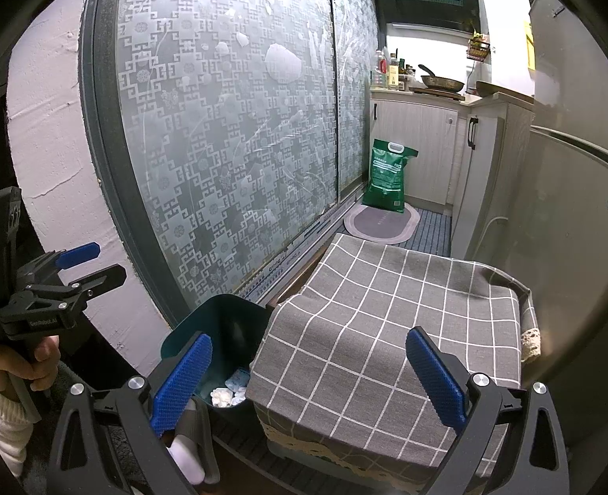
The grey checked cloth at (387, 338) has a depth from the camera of 21 cm.
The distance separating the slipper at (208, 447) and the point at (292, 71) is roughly 113 cm.
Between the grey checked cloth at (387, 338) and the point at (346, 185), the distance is 125 cm.
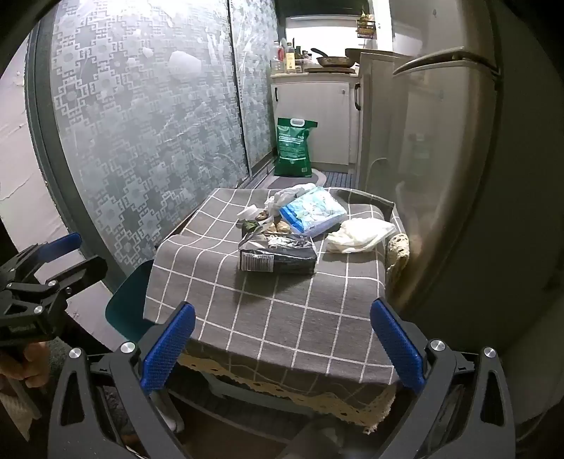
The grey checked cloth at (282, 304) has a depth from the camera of 20 cm.
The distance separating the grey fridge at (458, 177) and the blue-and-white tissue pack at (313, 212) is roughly 18 cm.
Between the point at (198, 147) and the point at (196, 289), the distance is 74 cm.
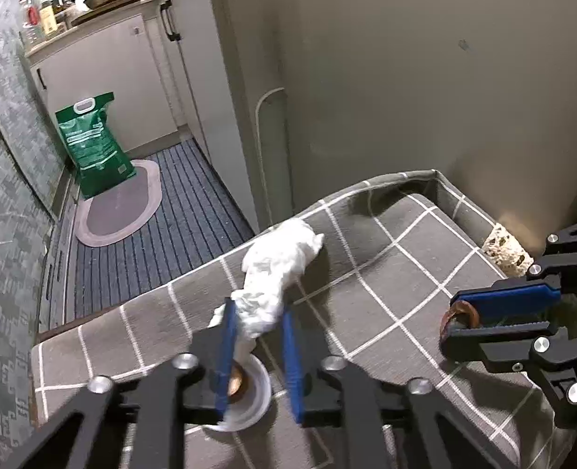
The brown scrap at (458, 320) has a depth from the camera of 12 cm.
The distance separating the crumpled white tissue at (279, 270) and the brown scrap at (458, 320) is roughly 9 cm.
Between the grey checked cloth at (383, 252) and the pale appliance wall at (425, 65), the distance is 14 cm.
